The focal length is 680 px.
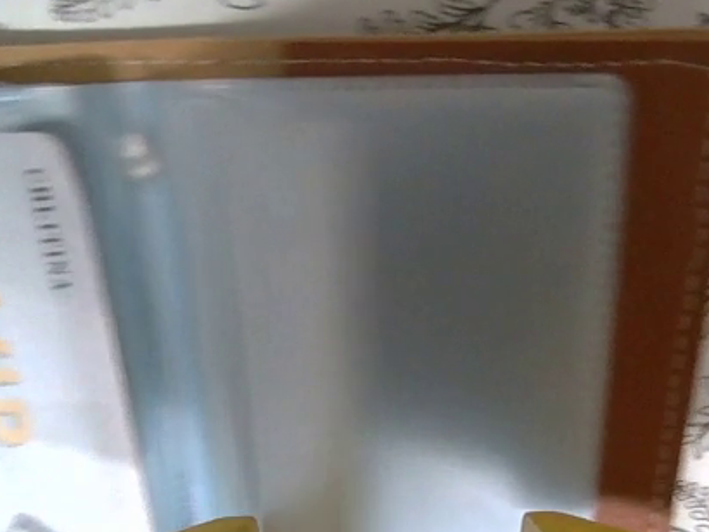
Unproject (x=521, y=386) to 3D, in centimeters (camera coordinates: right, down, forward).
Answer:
(2.6, 1.9, 10.4)

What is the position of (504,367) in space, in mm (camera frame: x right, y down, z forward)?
(23, 16, 103)

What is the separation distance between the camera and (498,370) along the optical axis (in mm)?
103

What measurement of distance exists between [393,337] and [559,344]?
0.025 metres

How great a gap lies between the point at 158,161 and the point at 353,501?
65 mm

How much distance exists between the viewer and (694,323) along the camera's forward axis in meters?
0.101

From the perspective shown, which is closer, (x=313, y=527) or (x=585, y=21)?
(x=585, y=21)

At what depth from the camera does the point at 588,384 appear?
10.4 cm

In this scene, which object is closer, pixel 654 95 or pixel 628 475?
pixel 654 95

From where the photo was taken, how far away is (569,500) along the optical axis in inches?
4.40

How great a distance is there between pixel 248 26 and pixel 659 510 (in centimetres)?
10.3

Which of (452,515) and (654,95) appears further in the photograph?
(452,515)

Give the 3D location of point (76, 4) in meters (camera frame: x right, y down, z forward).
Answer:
(-0.039, -0.037, 0.098)

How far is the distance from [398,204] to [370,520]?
5.7 cm

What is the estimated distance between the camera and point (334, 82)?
0.093m

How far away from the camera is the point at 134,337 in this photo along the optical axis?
0.110 meters

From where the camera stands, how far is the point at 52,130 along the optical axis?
0.327ft

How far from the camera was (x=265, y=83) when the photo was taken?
3.73 inches

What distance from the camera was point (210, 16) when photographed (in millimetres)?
96

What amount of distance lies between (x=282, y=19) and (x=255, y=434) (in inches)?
2.56
